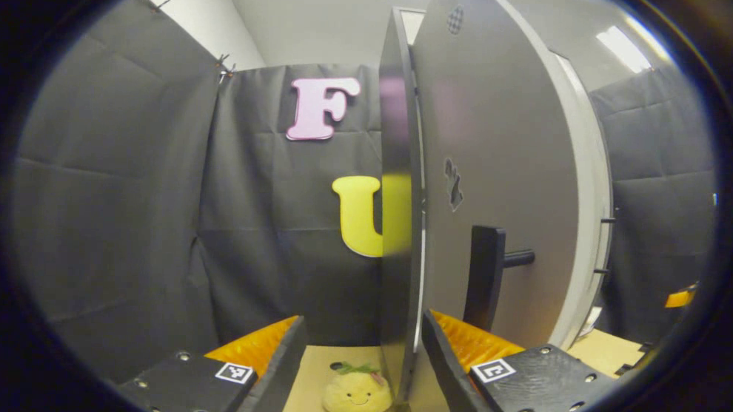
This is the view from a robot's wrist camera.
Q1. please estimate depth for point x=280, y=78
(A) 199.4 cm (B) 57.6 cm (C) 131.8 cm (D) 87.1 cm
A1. D

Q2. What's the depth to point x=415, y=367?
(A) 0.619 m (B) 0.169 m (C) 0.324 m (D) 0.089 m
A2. C

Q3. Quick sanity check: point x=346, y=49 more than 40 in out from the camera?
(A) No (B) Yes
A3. B

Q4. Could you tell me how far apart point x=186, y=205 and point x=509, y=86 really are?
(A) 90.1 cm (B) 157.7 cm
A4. A

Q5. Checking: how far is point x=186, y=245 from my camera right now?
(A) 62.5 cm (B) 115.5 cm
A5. A

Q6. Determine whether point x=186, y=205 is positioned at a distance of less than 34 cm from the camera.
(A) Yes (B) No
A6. B

